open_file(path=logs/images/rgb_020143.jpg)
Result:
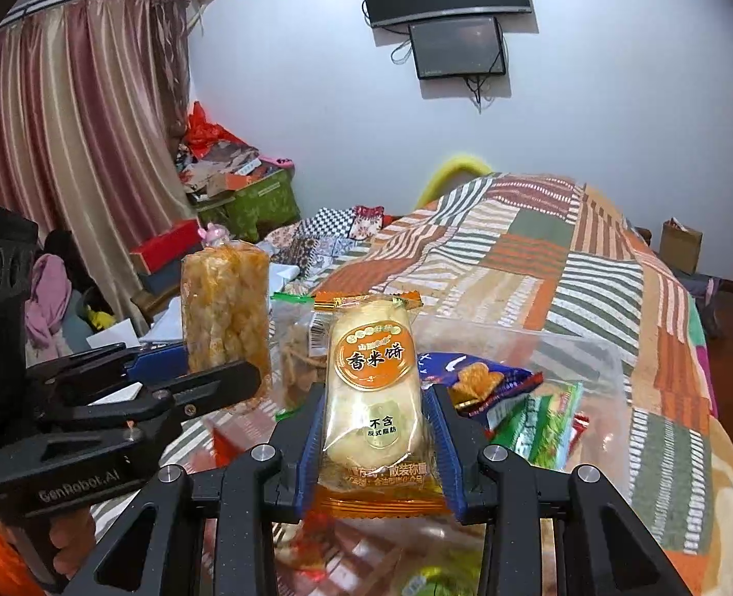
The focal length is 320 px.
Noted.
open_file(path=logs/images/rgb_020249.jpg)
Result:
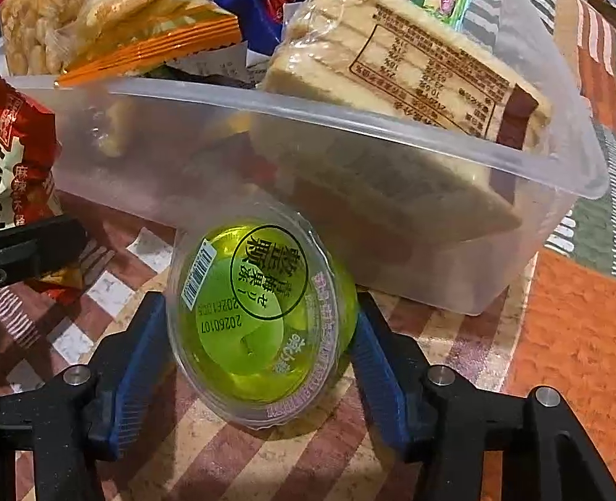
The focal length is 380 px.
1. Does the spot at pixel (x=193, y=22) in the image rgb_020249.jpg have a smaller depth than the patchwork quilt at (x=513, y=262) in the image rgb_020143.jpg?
yep
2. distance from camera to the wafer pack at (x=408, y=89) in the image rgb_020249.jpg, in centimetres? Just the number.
7.6
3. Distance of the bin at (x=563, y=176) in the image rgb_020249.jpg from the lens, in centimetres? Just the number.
6.5
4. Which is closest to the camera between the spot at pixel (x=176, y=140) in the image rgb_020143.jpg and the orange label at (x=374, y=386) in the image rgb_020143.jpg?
orange label at (x=374, y=386) in the image rgb_020143.jpg
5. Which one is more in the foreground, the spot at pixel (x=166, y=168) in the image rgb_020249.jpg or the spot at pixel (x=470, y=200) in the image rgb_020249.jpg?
spot at pixel (x=470, y=200) in the image rgb_020249.jpg
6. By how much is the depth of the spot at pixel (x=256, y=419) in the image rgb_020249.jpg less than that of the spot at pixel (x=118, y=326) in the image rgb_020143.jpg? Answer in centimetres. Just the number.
51.1
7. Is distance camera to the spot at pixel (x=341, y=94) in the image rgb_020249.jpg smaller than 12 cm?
yep
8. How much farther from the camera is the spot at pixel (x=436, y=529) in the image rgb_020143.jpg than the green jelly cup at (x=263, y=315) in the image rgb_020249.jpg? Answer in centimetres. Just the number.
7.0
